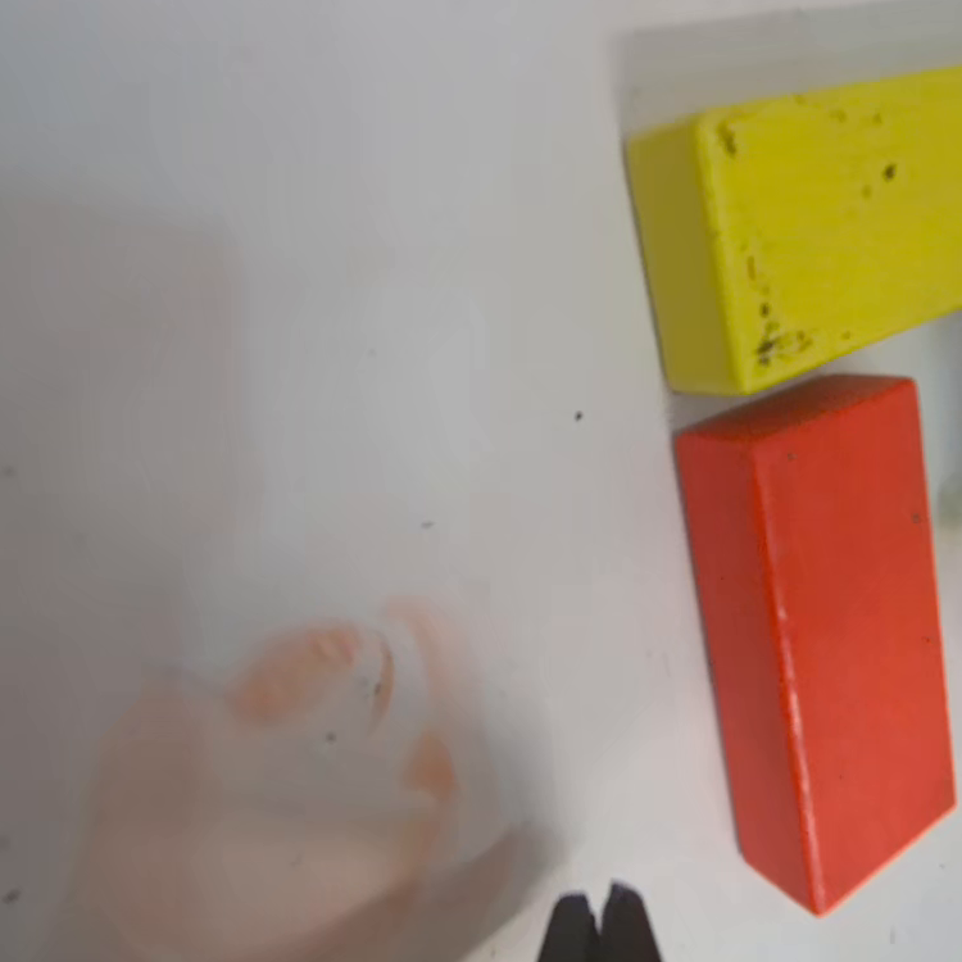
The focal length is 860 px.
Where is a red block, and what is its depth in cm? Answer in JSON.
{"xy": [801, 473], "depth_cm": 9.9}
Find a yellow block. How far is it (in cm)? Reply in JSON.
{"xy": [834, 212], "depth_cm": 9.9}
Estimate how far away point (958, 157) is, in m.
0.110
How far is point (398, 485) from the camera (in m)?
0.090
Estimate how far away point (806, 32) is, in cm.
11.4
